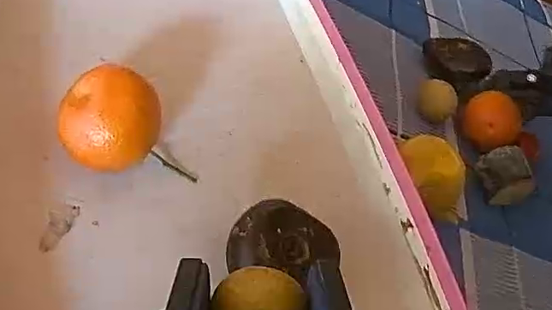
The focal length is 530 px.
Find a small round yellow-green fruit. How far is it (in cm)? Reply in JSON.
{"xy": [257, 302], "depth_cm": 10.5}
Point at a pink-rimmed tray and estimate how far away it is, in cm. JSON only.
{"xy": [214, 12], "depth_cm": 30.3}
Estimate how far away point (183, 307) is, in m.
0.093
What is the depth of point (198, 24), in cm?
29.2
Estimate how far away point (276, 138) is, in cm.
25.8
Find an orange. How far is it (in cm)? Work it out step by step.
Pixel: (109, 109)
Edge pixels: (80, 162), (140, 75)
Size in the image = √((140 - 80)² + (162 - 75)²) = 106 px
Real size ≈ 4.0 cm
Depth = focal length × real size / size in the image = 530 × 4.0 / 106 = 20.0 cm
